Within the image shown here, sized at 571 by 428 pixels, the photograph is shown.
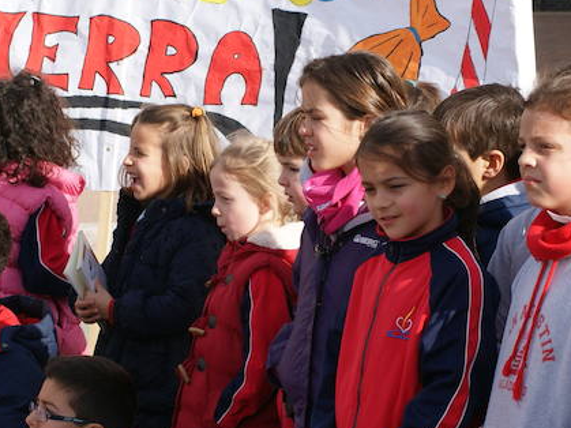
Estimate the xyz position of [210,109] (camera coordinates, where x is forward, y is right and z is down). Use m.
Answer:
(5.59, -0.27, -0.37)

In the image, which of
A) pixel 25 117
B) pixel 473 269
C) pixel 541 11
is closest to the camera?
pixel 473 269

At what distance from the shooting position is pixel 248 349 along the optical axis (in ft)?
13.6

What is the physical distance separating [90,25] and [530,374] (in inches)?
115

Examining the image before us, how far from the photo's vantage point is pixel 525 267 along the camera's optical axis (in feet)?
11.1

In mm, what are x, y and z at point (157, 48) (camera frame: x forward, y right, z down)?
(5611, -458, -592)

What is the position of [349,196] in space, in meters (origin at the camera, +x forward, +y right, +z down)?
(3.77, 0.15, -0.04)

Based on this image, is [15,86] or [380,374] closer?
[380,374]

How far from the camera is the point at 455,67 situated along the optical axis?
17.3 feet

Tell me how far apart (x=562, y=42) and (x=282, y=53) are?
15164 mm

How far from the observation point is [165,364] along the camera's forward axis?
4.52 meters

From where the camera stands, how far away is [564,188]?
3.25 m

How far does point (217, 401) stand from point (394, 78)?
988 mm

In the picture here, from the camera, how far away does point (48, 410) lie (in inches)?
144

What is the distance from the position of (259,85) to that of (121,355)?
1.34 m

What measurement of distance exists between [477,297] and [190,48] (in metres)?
2.40

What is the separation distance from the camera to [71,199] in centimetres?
498

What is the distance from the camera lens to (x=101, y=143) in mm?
5573

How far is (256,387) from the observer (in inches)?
162

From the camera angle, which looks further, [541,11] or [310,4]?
[541,11]

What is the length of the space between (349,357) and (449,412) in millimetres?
270

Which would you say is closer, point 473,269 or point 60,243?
point 473,269

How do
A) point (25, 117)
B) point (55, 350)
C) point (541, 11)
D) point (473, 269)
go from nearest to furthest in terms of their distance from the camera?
point (473, 269)
point (55, 350)
point (25, 117)
point (541, 11)
